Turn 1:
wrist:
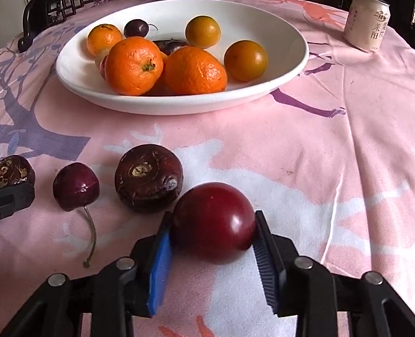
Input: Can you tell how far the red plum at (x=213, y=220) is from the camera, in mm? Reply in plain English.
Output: The camera sees the red plum at (x=213, y=220) at a depth of 98 mm.
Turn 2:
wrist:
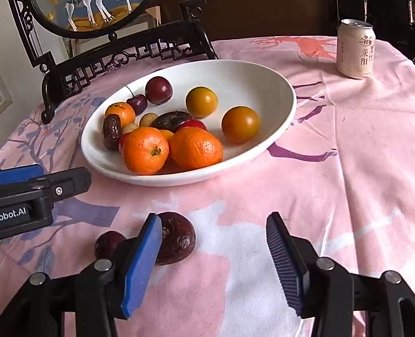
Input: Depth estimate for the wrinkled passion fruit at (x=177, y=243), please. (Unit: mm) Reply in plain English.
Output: The depth of the wrinkled passion fruit at (x=177, y=243) is 159 mm.
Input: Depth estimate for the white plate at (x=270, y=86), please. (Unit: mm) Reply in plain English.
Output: Judging by eye, the white plate at (x=270, y=86) is 284 mm from the camera.
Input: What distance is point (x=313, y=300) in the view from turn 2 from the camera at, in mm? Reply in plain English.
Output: Point (x=313, y=300) in the view from turn 2 lies at roughly 67 mm from the camera.
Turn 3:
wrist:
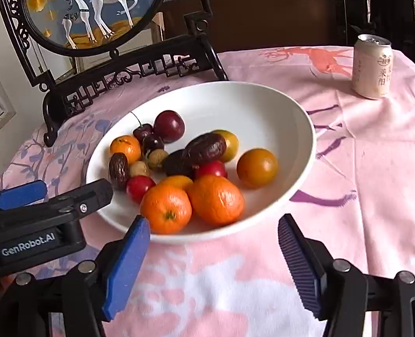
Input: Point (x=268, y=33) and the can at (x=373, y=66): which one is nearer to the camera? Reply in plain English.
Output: Measured from the camera, the closer of point (x=268, y=33) and the can at (x=373, y=66) is the can at (x=373, y=66).
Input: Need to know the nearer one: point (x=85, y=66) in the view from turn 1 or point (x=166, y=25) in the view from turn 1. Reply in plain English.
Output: From the camera's viewpoint, the closer of point (x=85, y=66) in the view from turn 1 and point (x=166, y=25) in the view from turn 1 is point (x=85, y=66) in the view from turn 1.
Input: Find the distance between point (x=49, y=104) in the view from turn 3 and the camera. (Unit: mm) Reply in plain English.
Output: In camera coordinates, point (x=49, y=104) in the view from turn 3 has a depth of 413 mm.
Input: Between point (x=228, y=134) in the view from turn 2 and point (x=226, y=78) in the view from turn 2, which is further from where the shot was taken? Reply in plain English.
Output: From the camera's viewpoint, the farther of point (x=226, y=78) in the view from turn 2 and point (x=228, y=134) in the view from turn 2 is point (x=226, y=78) in the view from turn 2.
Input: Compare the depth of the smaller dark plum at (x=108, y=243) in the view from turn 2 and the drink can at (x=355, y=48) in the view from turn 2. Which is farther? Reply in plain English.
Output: Between the smaller dark plum at (x=108, y=243) in the view from turn 2 and the drink can at (x=355, y=48) in the view from turn 2, the one lying at greater depth is the drink can.
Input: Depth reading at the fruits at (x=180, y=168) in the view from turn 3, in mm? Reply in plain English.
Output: The photo places the fruits at (x=180, y=168) in the view from turn 3 at a depth of 232 mm.
